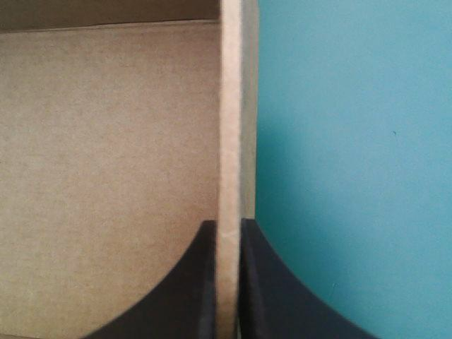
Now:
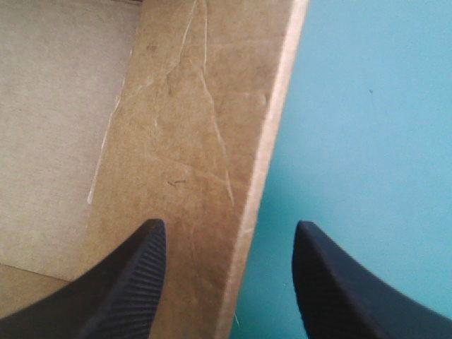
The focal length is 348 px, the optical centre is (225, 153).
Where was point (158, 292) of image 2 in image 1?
on the gripper
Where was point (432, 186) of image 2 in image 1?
out of view
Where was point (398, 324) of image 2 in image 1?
on the gripper
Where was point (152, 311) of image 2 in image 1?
on the gripper
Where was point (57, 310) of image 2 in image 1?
on the gripper
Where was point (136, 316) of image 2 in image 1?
on the gripper
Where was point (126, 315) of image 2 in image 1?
on the gripper
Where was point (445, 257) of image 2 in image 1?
out of view
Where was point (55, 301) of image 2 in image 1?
on the gripper
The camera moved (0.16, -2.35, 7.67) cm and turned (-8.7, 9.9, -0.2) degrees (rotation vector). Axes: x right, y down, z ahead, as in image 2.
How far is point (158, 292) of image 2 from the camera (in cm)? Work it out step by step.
In image 1: it moves with the camera, so can't triangulate
Depth by eye ≈ 11.3 cm
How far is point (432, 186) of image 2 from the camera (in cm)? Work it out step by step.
In image 1: out of view, so can't triangulate
Depth by eye ≈ 20.1 cm
